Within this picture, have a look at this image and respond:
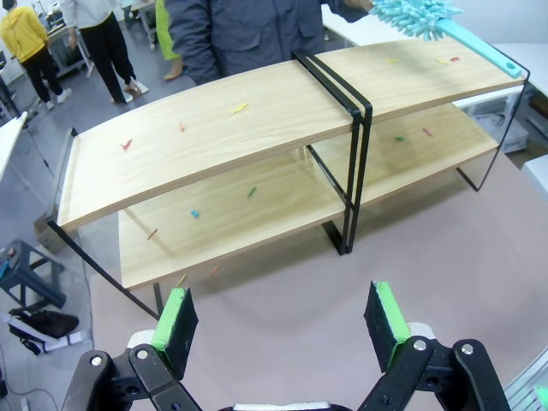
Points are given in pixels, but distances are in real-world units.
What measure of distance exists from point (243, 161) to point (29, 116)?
4451 millimetres

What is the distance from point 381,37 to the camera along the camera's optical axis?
4.054 ft

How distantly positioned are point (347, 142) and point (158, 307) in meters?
0.52

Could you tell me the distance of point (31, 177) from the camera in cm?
228.2

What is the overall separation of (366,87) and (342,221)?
0.34 m

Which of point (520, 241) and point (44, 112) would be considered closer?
point (520, 241)

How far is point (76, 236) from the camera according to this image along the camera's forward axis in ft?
5.58

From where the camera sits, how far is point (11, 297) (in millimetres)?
1421

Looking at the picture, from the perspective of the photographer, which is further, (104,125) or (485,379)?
(104,125)

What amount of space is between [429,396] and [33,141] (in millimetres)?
3864

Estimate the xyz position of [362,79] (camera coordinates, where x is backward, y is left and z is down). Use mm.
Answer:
(-419, -130, -193)

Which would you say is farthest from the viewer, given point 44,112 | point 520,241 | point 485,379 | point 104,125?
point 44,112

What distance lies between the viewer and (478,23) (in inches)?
55.08

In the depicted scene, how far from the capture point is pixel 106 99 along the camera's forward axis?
112.09 inches

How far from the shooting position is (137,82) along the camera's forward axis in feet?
8.78

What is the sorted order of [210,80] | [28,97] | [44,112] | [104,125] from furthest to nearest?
[28,97] > [44,112] > [210,80] > [104,125]

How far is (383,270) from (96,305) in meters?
0.64

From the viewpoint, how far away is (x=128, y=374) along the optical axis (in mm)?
81

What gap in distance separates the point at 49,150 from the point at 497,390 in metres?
3.41

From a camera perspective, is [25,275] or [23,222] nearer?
[25,275]

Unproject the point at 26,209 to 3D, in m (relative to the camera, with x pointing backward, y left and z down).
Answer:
(-2.020, 2.067, -0.007)

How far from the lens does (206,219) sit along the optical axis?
1.732ft

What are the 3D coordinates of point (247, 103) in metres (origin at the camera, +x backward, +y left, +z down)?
(-0.412, 0.038, -0.148)
